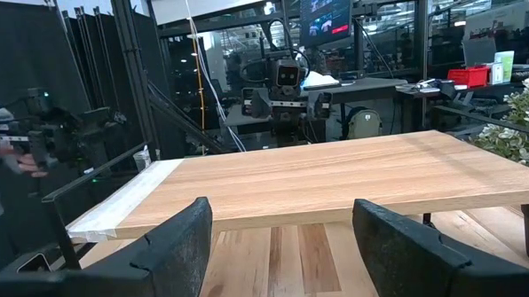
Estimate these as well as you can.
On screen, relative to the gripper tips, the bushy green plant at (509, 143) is higher.
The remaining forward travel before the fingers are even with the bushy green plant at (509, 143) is 17.8 cm.
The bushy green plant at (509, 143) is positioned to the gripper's right.
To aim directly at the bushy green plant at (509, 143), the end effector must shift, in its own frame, down.
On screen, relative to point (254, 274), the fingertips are higher.
